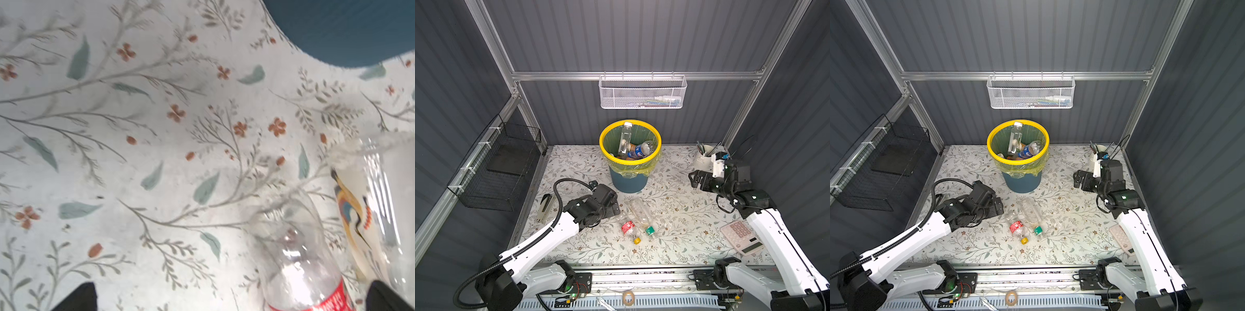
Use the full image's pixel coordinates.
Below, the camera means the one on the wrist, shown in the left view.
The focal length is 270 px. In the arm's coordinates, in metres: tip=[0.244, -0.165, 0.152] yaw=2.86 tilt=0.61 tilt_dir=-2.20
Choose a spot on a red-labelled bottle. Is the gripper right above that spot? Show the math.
Red-labelled bottle: at (308, 303)
Going straight down, the gripper lands at: (188, 224)
Offset right in the image ≈ 0.077 m
Offset up in the image ≈ -0.043 m
Image right, in the arm's axes = (cos(yaw), sin(yaw)) = (cos(2.86), sin(2.86)) = (-0.961, 0.278)
Image up, in the arm's axes = (-sin(yaw), cos(yaw)) = (-0.278, -0.961)
Move = offset right × image right + offset up × image up = 0.077 × (-0.961, 0.278) + (-0.043) × (-0.278, -0.961) = (-0.062, 0.063) m
New position = tip + move = (0.244, -0.165) + (-0.062, 0.063) = (0.182, -0.102) m
Length of the move = √((-0.062)² + 0.063²) = 0.088 m
Lined up (within 0.02 m)? 0.088 ≥ 0.02, so no
